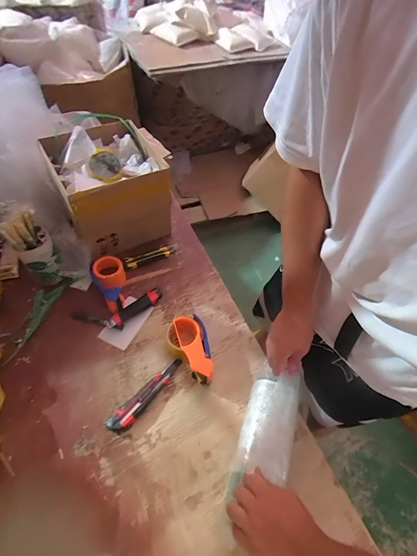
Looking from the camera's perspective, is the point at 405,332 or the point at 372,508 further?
the point at 372,508

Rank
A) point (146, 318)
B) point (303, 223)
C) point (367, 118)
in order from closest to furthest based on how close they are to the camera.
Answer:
point (367, 118), point (303, 223), point (146, 318)

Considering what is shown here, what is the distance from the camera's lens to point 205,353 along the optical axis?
2.050ft

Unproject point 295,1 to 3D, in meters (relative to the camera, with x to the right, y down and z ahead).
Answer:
(0.513, -1.624, 1.722)

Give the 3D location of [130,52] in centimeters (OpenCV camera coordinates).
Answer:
(-48.1, -139.3, 180.6)

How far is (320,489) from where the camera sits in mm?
550

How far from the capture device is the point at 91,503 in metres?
0.511

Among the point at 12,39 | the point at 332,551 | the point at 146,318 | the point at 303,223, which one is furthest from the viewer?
the point at 12,39

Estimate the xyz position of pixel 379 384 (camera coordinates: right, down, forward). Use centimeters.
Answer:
(28.5, 17.7, 48.7)

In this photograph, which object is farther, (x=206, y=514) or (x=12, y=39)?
(x=12, y=39)

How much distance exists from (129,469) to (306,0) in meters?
2.343

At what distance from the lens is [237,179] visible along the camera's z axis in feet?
7.079

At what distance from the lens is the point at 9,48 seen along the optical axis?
1.554 m

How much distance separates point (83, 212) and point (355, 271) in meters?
0.569

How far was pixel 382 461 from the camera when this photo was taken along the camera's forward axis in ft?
4.027

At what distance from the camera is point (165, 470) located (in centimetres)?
54.6

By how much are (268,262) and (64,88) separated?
138.0 cm

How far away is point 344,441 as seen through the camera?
1.254 m

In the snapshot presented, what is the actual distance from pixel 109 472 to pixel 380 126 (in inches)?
26.05

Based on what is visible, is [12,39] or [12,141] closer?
[12,141]

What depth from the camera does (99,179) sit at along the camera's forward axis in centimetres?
73.6

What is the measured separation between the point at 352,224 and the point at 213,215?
1.750 meters

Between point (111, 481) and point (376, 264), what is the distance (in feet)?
1.867
